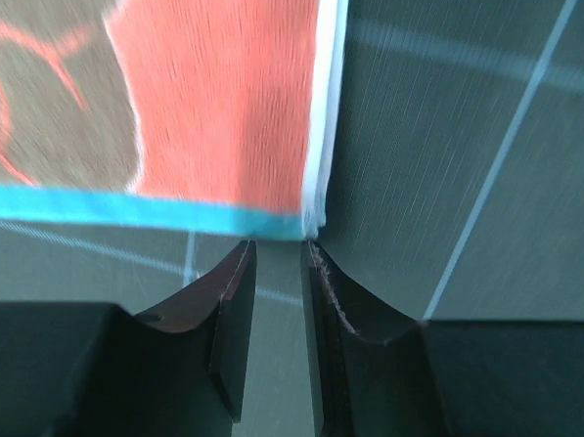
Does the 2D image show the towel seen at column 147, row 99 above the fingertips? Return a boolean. true
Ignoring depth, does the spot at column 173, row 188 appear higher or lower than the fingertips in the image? higher
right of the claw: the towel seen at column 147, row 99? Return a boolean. false
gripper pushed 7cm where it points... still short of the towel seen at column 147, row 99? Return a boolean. false
